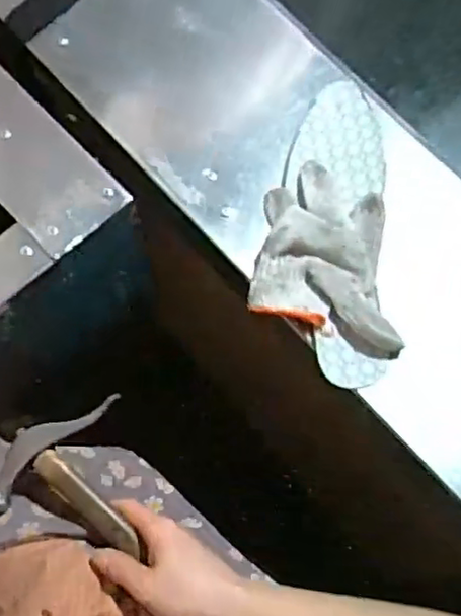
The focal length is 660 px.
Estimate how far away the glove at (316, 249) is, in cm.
54.0
